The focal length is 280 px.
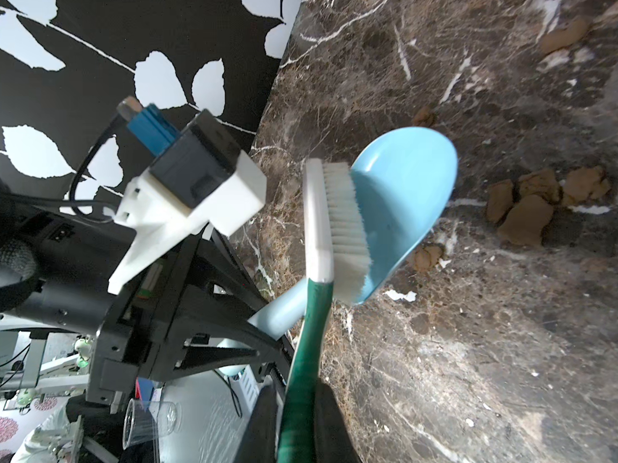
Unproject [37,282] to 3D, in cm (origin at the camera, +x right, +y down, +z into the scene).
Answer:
(-13.9, 2.4, 13.6)

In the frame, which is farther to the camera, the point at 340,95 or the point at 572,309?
the point at 340,95

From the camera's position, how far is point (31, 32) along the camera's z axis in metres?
0.430

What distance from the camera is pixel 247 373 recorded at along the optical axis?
0.429 meters

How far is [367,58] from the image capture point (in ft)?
1.189

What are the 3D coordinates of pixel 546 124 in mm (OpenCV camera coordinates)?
(160, -68, 202)

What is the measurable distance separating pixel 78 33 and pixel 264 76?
0.339 m

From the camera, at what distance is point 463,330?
0.701 feet

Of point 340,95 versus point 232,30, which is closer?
point 340,95

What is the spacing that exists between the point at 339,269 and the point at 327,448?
62mm

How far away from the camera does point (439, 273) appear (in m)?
0.236

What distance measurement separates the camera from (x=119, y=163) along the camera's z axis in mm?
551

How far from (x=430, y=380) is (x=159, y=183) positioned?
229 millimetres

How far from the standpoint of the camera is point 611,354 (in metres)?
0.157

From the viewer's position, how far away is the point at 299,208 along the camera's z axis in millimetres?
415

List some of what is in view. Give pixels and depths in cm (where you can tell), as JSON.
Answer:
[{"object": "worktop", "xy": [504, 368], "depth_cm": 19.0}, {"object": "soil", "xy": [522, 210], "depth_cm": 19.6}, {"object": "brush", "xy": [334, 224]}]

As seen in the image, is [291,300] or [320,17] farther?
[320,17]

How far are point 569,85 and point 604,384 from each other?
0.170m
